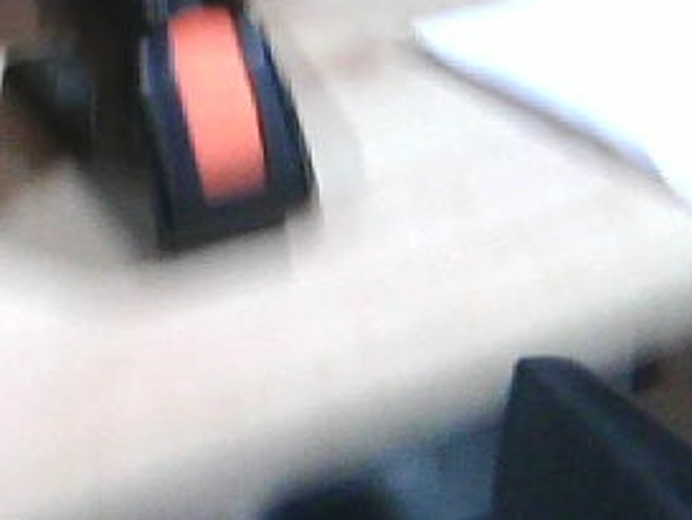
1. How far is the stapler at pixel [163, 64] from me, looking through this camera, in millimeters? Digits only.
261
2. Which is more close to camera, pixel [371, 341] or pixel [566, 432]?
pixel [566, 432]
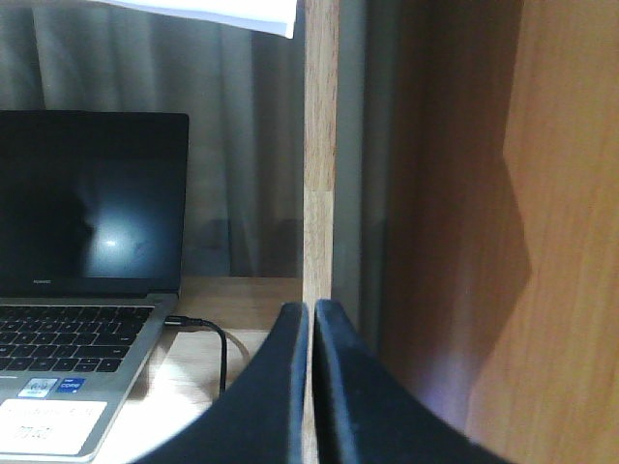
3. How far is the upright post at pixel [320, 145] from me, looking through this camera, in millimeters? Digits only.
272
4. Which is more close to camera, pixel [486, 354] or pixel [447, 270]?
pixel [486, 354]
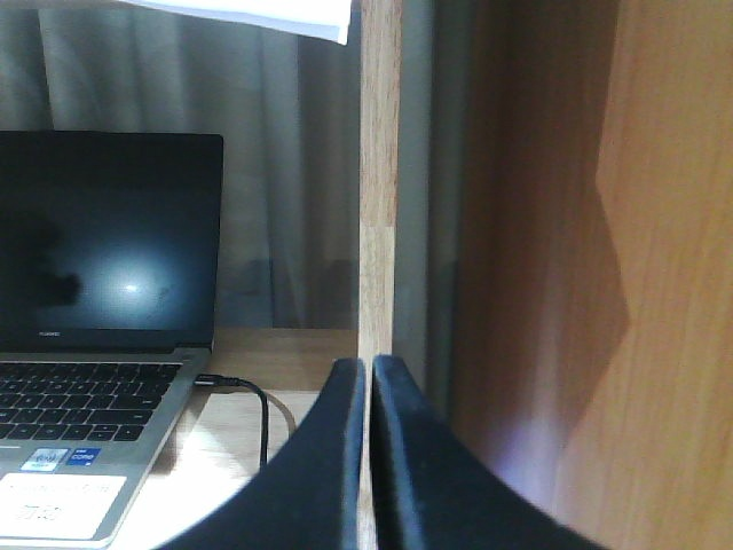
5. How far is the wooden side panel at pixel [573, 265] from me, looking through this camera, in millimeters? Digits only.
404
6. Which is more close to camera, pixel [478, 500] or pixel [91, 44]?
pixel [478, 500]
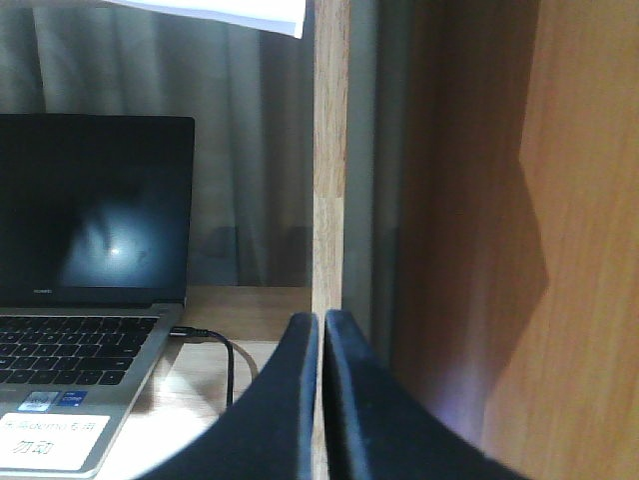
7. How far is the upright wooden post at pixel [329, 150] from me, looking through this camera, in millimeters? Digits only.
272
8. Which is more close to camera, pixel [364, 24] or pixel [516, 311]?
pixel [516, 311]
